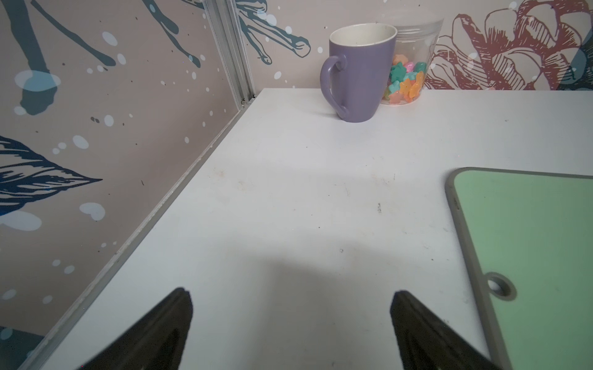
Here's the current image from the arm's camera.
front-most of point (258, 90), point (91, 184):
point (91, 184)
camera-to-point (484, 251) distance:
17.0 cm
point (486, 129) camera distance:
27.3 cm
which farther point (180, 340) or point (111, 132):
point (111, 132)
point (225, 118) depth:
45.8 cm
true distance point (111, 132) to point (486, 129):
48.6 cm
